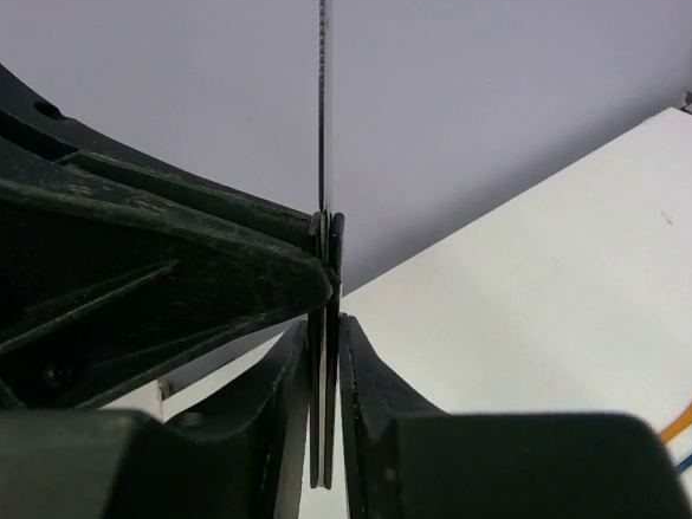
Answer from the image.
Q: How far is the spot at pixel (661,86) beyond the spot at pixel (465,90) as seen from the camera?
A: about 7.8 cm
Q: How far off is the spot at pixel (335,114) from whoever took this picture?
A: about 43.2 cm
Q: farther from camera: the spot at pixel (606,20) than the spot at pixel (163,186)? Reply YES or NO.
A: YES
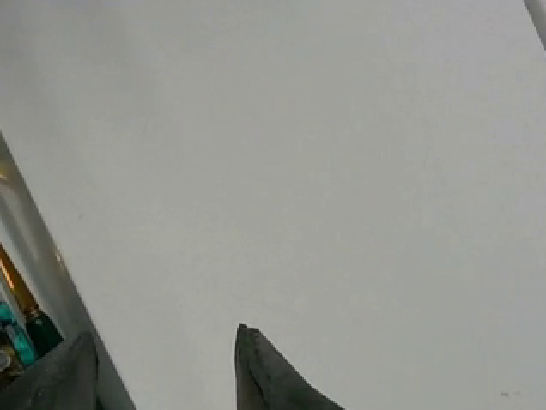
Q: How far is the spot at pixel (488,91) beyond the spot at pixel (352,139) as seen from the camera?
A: about 8.6 cm
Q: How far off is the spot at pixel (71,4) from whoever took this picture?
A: about 30.6 cm
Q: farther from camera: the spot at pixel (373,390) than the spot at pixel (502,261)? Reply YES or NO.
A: NO
